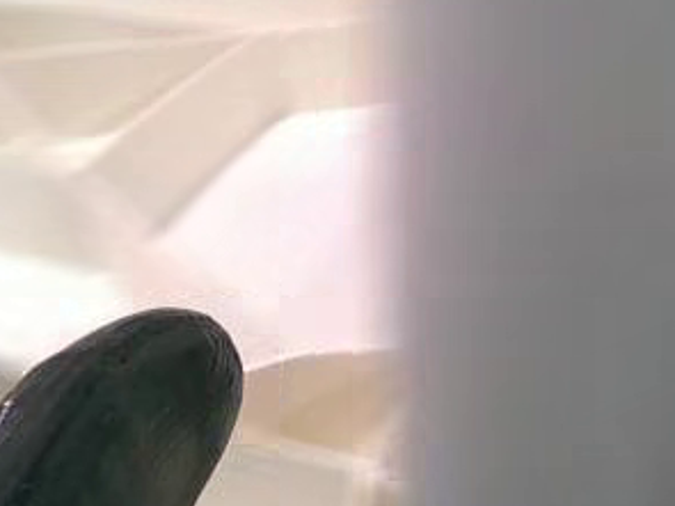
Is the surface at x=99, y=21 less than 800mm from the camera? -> Yes
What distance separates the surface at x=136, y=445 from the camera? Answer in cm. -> It's about 7.5cm away.
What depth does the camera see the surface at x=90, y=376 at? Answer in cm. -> The camera is 7.2cm from the surface at x=90, y=376.
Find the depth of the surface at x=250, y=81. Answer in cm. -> Depth: 31.3cm.
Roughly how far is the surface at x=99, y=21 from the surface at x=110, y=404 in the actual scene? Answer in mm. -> Best guess: 307mm.
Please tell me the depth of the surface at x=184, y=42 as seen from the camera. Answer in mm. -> Looks like 321mm.
